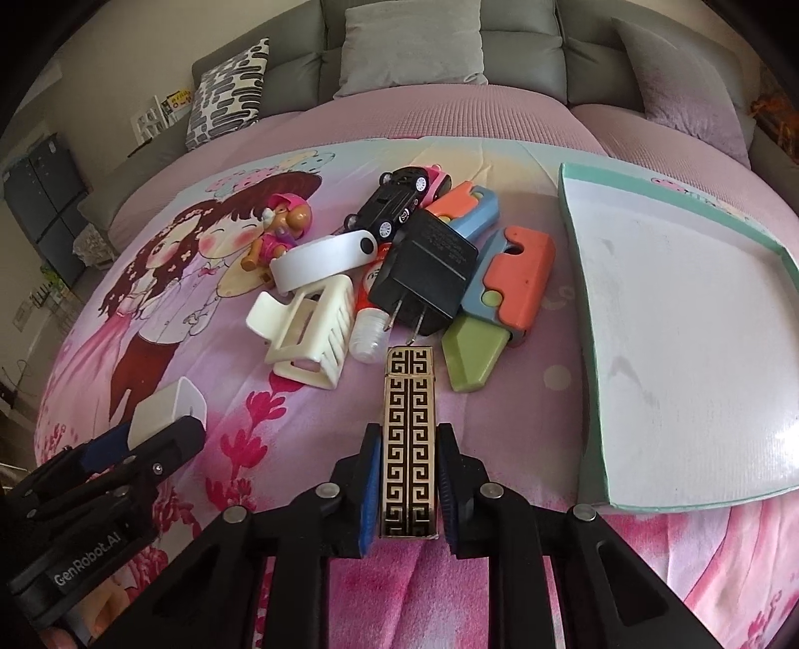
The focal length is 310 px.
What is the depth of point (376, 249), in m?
0.165
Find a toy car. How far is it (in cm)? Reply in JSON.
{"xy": [409, 187], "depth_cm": 18.2}
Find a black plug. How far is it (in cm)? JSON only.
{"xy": [423, 280], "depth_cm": 13.3}
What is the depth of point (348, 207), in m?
0.228
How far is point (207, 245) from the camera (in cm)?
24.7
